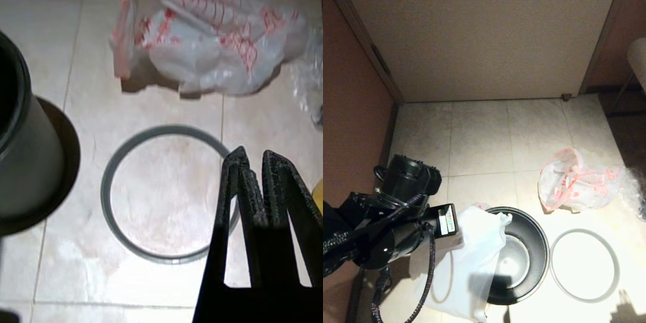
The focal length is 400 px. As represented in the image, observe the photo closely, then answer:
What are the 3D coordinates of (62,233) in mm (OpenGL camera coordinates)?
(-176, -130, -762)

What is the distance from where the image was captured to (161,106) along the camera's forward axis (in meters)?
0.854

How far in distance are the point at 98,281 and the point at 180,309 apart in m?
0.154

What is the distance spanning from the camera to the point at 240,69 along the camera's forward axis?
31.98 inches

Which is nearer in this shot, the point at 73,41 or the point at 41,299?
the point at 41,299

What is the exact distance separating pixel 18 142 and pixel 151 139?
31.7cm

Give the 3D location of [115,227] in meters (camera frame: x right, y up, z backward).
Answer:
(-0.082, -0.122, -0.757)

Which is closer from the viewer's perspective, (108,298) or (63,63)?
(108,298)

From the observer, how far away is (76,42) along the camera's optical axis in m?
0.919

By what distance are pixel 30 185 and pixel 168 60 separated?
0.313 metres

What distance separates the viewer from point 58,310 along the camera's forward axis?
28.10 inches

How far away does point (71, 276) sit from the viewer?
28.86 inches

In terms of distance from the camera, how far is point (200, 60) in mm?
749

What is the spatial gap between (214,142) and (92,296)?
0.370 metres

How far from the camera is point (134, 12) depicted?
660 mm

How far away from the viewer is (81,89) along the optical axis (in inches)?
34.30

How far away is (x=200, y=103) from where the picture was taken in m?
0.857

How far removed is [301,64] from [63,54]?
1.706ft

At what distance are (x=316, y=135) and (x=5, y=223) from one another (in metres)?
0.639

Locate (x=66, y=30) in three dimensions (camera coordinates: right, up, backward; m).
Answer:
(-0.203, 0.286, -0.931)

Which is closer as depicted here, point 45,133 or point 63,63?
point 45,133
